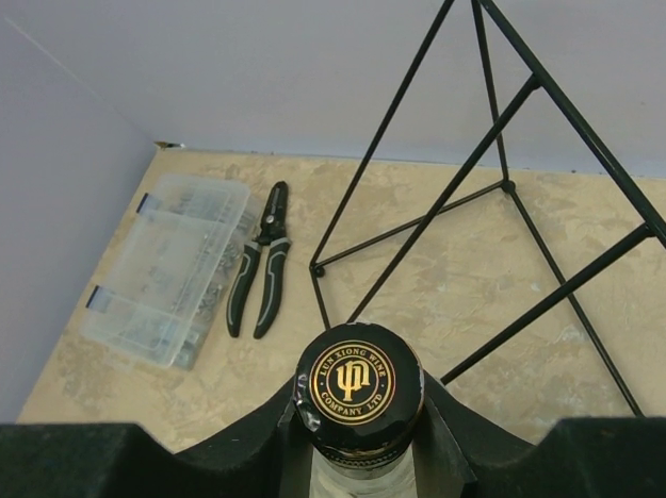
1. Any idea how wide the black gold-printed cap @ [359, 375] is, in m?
0.027 m
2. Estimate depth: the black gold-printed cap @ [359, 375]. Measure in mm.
98 mm
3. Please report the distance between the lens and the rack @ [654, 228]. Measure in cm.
15.5 cm
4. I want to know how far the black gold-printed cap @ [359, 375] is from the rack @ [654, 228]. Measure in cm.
11.9 cm
